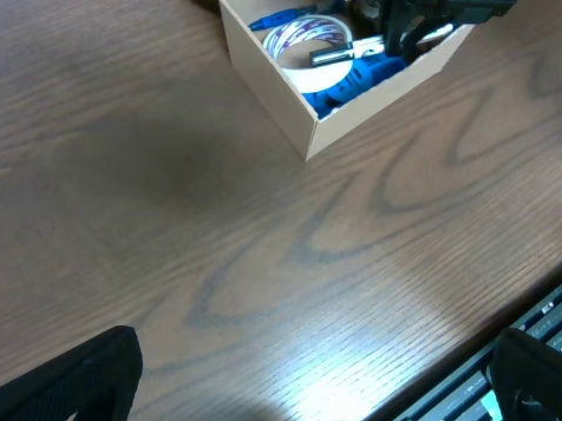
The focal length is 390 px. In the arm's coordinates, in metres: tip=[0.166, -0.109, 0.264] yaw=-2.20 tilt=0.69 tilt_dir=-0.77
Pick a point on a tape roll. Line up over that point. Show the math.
Tape roll: at (317, 27)
Where the gripper would land: (280, 312)
Error right in the image: about 0.031 m
Error up in the image: about 0.291 m
Image right, in the arm's axes = (cos(yaw), sin(yaw)) = (cos(-2.20), sin(-2.20)) = (-0.589, -0.808)
Image up, in the arm's axes = (-sin(yaw), cos(yaw)) = (0.808, -0.589)
Move = error right * image right + error up * image up = 0.031 * (-0.589, -0.808) + 0.291 * (0.808, -0.589) = (0.217, -0.196) m
Target = tip + move = (0.166, -0.109) + (0.217, -0.196) = (0.383, -0.305) m
Length of the move = sqrt(0.217^2 + (-0.196)^2) = 0.292 m
Lined up to begin with (within 0.02 m)? 0.292 >= 0.02, so no
